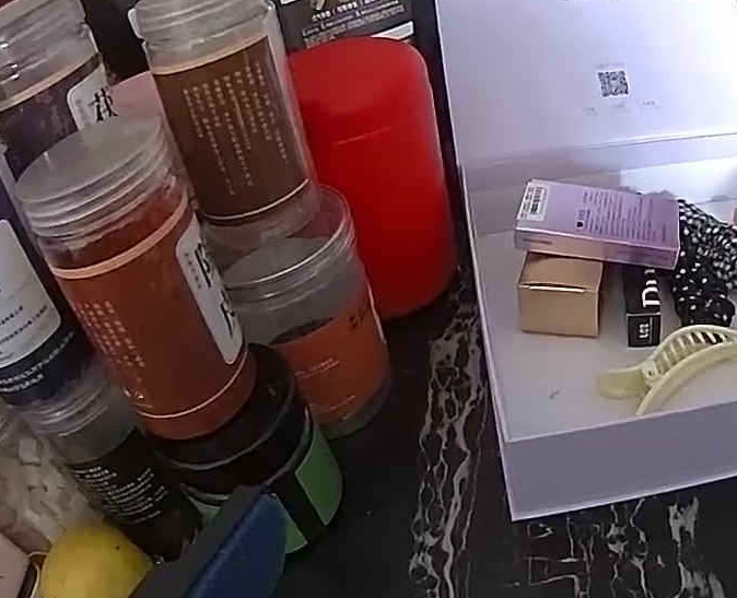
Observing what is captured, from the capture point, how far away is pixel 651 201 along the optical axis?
0.358 metres

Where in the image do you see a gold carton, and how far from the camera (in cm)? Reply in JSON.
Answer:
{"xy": [562, 295], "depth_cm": 34.4}

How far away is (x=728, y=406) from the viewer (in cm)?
24.3

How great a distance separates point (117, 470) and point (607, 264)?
0.295 metres

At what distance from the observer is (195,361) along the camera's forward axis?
0.251 meters

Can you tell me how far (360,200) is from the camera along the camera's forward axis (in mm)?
353

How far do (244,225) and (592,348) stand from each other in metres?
0.196

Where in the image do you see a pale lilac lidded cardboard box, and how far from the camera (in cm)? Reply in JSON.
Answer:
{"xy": [715, 430], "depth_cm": 25.2}

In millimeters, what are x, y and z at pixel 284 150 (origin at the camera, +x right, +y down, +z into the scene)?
(-38, -64, 287)

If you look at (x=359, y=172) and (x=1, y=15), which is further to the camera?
(x=359, y=172)

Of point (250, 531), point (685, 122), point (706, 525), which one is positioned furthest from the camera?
point (685, 122)

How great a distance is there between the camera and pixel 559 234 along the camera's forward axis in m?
0.348

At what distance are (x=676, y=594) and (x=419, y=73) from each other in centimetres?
28.9

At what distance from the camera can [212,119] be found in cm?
26.7

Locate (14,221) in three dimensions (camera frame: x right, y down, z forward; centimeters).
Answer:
(-13.5, -2.8, 22.6)

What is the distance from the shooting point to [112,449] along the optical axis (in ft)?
0.922

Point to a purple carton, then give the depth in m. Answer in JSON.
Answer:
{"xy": [606, 222], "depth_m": 0.349}

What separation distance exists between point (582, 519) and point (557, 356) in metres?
0.101

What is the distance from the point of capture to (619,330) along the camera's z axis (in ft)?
1.175

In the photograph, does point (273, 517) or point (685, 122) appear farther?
point (685, 122)
